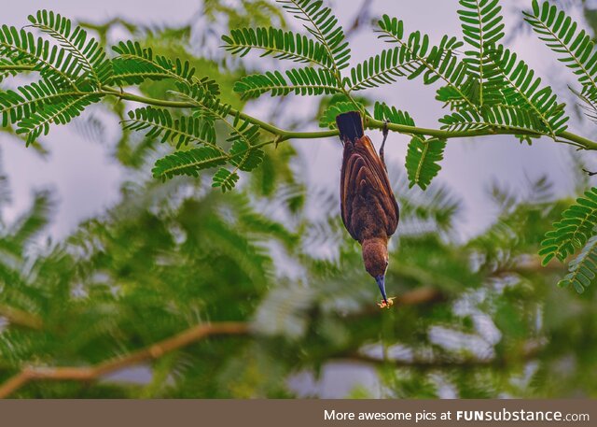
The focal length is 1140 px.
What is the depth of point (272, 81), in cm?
60.0
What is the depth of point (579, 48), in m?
0.598
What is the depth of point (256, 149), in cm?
59.5
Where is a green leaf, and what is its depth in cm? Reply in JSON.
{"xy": [277, 45], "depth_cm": 58.4}
